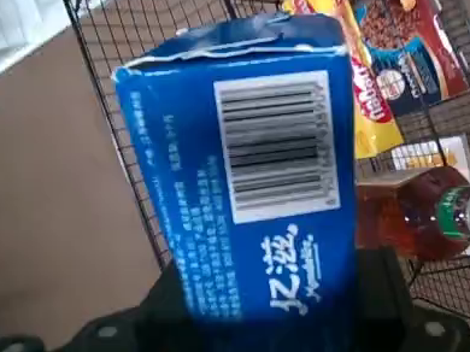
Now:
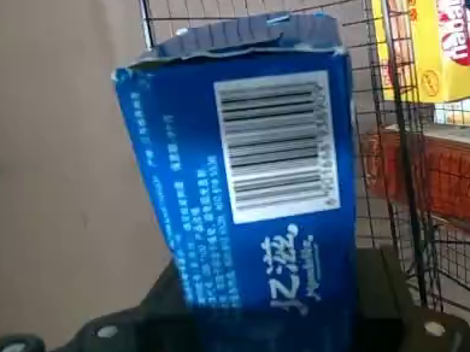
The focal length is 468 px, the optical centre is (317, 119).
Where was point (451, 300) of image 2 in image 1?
hidden
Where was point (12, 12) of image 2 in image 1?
[34, 146]
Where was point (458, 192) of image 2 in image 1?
[389, 224]
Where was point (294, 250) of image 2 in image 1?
moved
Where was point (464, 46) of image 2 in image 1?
[380, 108]
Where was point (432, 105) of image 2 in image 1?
[391, 155]
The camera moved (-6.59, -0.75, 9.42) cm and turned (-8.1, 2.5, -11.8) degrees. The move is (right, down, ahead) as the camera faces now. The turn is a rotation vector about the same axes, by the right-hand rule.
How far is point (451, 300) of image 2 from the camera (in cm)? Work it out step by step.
Match in image 1: hidden, so can't triangulate
Depth by eye ≈ 63.2 cm
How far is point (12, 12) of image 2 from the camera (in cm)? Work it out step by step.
Match in image 1: (34, 146)
Lens distortion: small
Corrected for the turn = (34, 146) rotated by (8.1, -2.5, 11.8) degrees = (10, 17)
Disparity in y = 17 − 12 = 5 px, too small to triangulate
Depth by eye ≈ 95.1 cm
